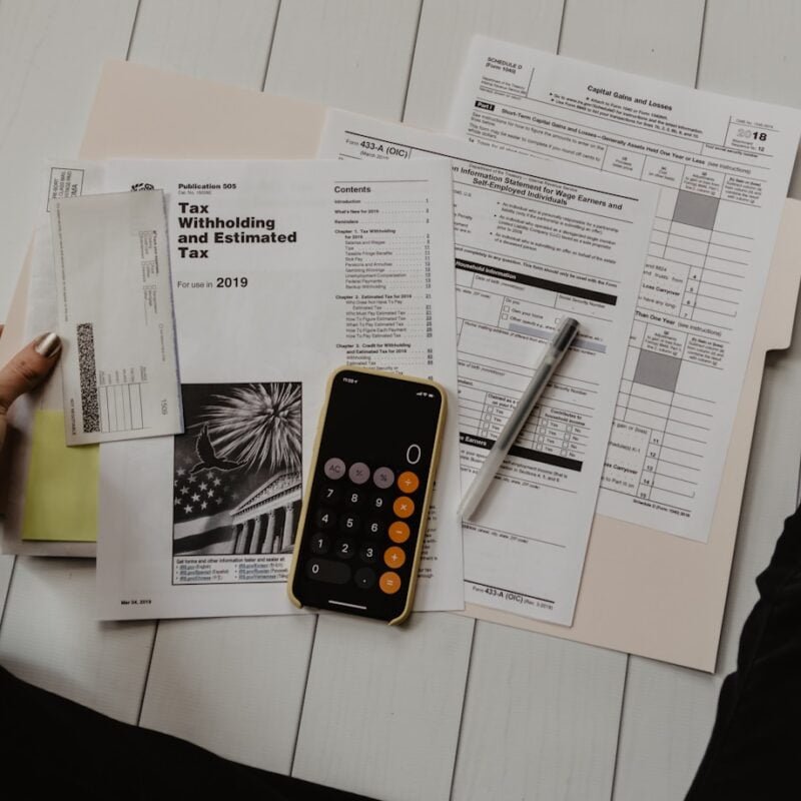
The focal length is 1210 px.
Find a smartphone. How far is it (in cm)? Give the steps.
Location: (367, 495)
Endpoints: (347, 613), (389, 372)
Apparent span = sqrt((389 - 347)**2 + (613 - 372)**2) = 245 px
Real span ~ 14.3 cm
Distance = focal length * real span / apparent span = 1210 * 14.3 / 245 = 70.6 cm
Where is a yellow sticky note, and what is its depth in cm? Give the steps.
Location: (60, 485)
Endpoints: (53, 411), (65, 540)
Apparent span = sqrt((65 - 53)**2 + (540 - 411)**2) = 130 px
Real span ~ 7.6 cm
Distance = focal length * real span / apparent span = 1210 * 7.6 / 130 = 70.7 cm
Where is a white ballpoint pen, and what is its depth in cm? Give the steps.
Location: (519, 416)
Endpoints: (463, 518), (575, 319)
Apparent span = sqrt((575 - 463)**2 + (518 - 319)**2) = 228 px
Real span ~ 13.5 cm
Distance = focal length * real span / apparent span = 1210 * 13.5 / 228 = 71.6 cm
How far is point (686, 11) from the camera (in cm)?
75.5
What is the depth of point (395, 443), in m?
0.710
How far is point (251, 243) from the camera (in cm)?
72.5
